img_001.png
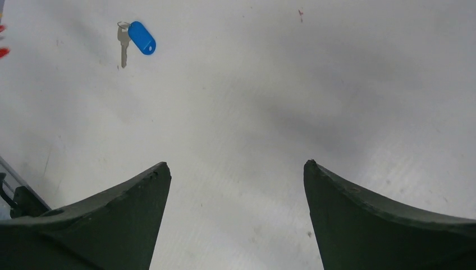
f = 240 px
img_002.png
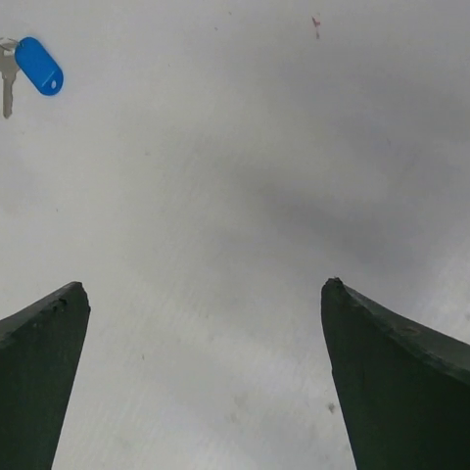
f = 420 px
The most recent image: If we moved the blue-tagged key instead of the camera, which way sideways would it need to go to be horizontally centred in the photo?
right
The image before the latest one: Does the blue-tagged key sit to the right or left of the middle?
left
